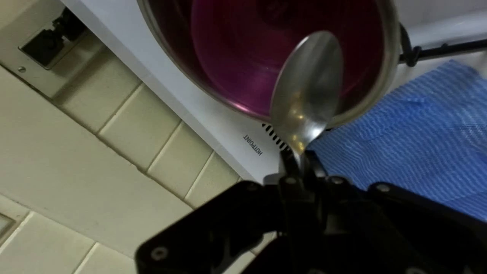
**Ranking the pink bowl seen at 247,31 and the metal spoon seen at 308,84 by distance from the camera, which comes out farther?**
The pink bowl.

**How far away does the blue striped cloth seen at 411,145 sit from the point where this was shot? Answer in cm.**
32.9 centimeters.

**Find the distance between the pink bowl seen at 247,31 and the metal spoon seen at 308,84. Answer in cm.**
8.5 centimeters.

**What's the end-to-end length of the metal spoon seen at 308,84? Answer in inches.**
2.5 inches.

